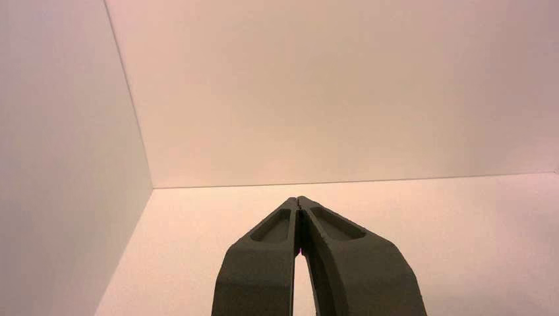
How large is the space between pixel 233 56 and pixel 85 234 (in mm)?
416

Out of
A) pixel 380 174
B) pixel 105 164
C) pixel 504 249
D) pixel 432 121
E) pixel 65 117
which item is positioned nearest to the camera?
pixel 65 117

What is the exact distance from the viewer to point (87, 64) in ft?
1.515

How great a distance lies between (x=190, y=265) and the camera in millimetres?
547

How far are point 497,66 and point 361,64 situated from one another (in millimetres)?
316

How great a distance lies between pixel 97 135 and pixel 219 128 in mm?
250

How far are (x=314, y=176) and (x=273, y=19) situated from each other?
15.35 inches

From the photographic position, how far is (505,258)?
56.9cm

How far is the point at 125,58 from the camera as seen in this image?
1.868ft

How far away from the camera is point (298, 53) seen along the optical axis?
1.935ft

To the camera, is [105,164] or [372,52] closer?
[105,164]

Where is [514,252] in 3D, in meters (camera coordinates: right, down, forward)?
(0.484, 0.190, 0.581)

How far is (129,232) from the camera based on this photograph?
1.974ft

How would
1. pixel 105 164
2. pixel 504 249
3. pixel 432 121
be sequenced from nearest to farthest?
pixel 105 164
pixel 504 249
pixel 432 121

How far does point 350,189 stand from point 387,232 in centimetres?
15.0

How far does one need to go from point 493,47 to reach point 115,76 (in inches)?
31.08

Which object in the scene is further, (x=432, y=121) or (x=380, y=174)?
(x=380, y=174)

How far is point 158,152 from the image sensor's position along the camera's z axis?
0.683 m

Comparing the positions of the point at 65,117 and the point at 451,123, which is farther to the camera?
the point at 451,123

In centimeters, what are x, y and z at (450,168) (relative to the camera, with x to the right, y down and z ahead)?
(46.9, 2.3, 77.5)

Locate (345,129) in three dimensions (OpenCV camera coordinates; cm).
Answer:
(15.9, -7.5, 68.9)

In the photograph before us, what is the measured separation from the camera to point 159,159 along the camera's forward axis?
69.3 cm

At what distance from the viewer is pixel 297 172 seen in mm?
742
